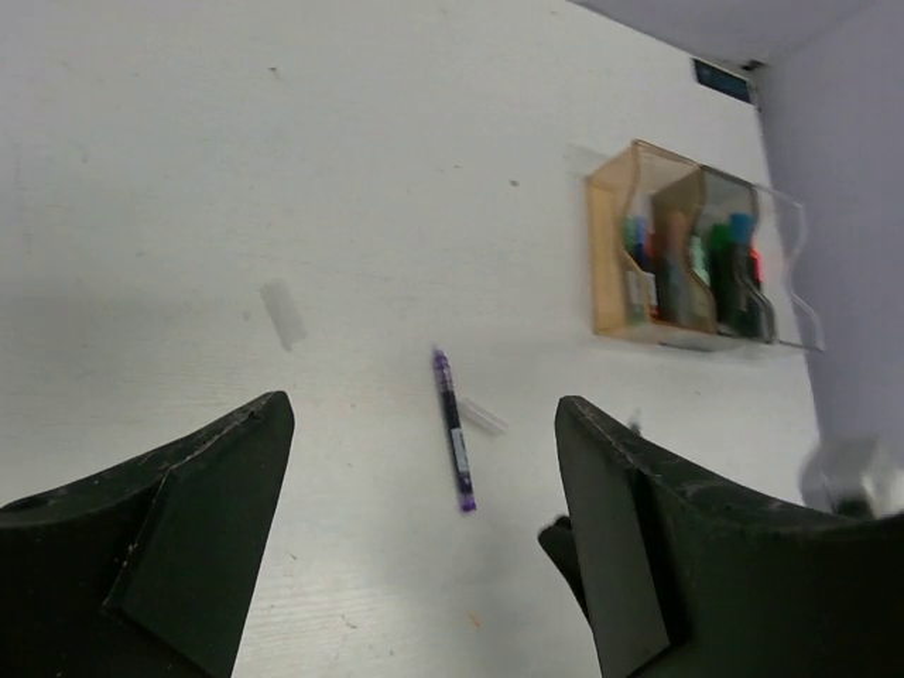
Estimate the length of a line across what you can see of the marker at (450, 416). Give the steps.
Real span ≈ 11.7 cm
Edge pixels: (438, 350), (469, 512)
Span in pixels = √((469 - 438)² + (512 - 350)²) = 165 px
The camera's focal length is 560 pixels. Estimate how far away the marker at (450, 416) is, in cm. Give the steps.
Distance from the camera = focal length × real span / span in pixels = 560 × 11.7 / 165 = 39.7 cm
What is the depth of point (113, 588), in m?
0.070
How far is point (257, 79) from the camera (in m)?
0.383
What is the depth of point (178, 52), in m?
0.360
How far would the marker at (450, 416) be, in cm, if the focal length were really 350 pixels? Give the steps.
Distance from the camera = focal length × real span / span in pixels = 350 × 11.7 / 165 = 24.8 cm
